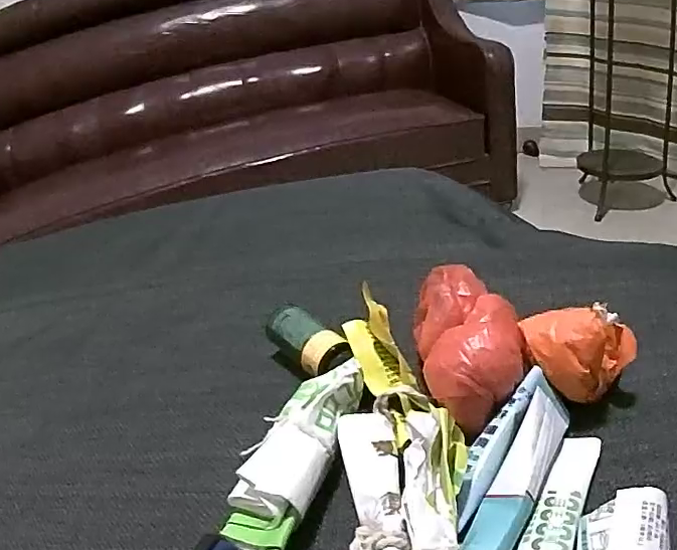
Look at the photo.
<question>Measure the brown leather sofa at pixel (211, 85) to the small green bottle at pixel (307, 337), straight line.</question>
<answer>approximately 182.6 centimetres</answer>
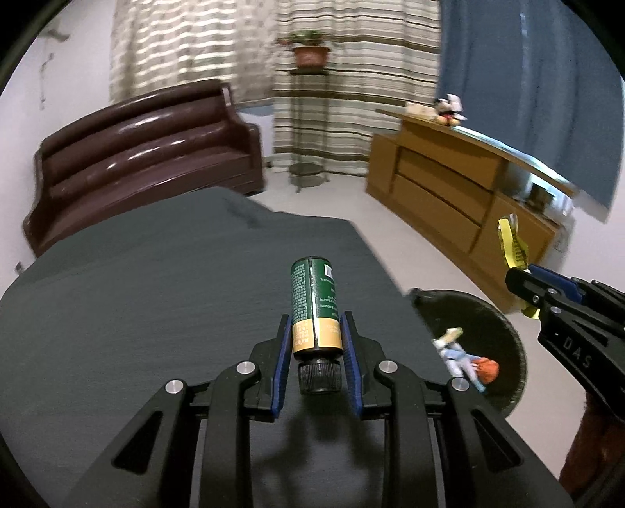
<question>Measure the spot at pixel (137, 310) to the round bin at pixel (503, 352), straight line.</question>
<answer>approximately 53.3 centimetres</answer>
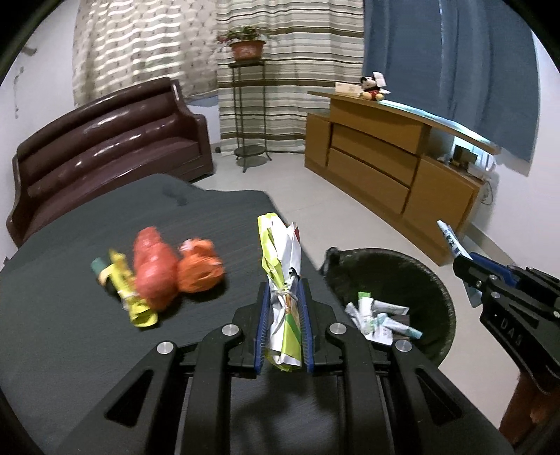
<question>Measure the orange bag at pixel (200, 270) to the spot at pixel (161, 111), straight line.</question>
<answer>approximately 204.4 centimetres</answer>
